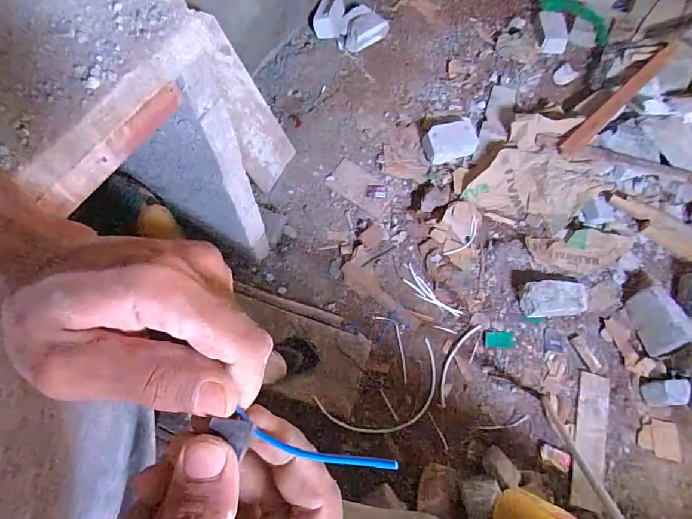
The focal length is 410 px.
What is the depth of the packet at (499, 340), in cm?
138.3
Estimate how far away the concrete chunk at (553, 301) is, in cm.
139.1
